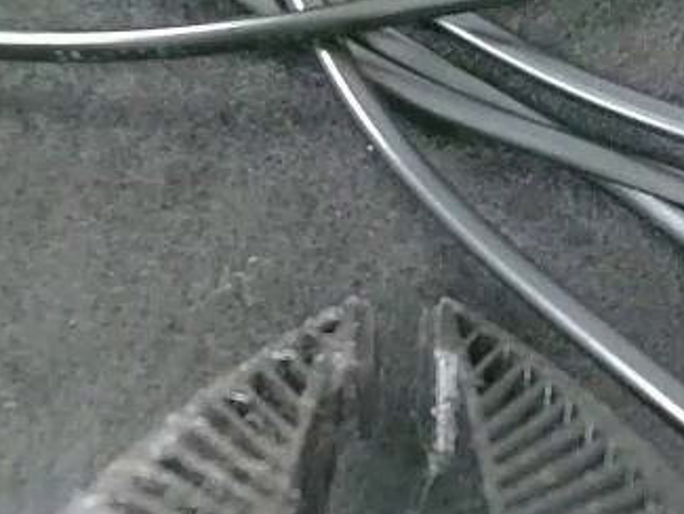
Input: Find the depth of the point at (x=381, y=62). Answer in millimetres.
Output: Maybe 132 millimetres.
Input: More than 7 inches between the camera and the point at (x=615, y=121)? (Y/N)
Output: N
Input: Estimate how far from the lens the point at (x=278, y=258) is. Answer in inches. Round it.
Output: The point at (x=278, y=258) sits about 5 inches away.
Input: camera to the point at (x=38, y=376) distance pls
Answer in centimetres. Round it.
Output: 13 centimetres or so.
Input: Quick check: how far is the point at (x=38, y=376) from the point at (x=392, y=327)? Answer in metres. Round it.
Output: I'd say 0.05 metres.
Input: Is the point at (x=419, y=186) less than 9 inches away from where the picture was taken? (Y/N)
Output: Y
